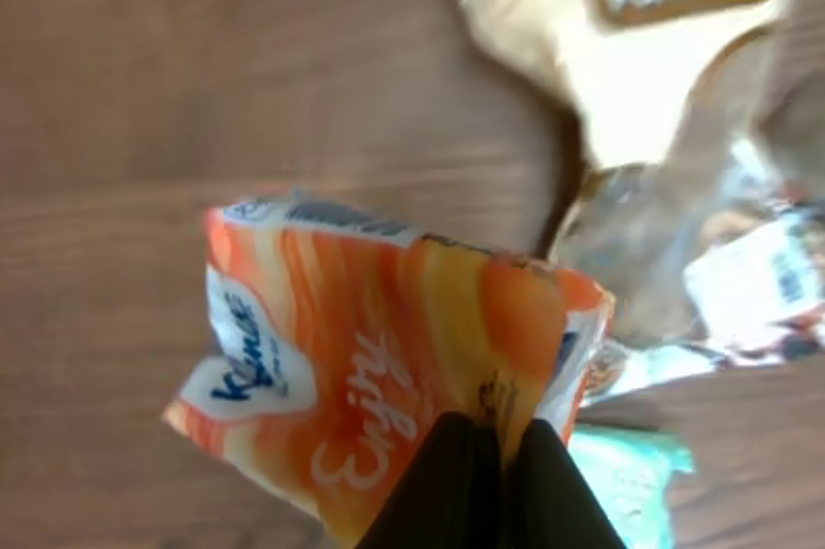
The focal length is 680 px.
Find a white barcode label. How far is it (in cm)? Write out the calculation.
Position in the image: (752, 280)
Opposite edges: (699, 314), (810, 265)
Size in pixels = sqrt((810 - 699)^2 + (314 - 265)^2) = 121 px
Actual size: about 5.3 cm
Distance from the camera = focal length * actual size / size in pixels = 680 * 5.3 / 121 = 29.8 cm
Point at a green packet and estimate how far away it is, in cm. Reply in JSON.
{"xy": [627, 460], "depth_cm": 28.4}
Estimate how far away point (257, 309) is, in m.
0.13
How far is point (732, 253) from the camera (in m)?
0.28
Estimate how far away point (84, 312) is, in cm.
30.8
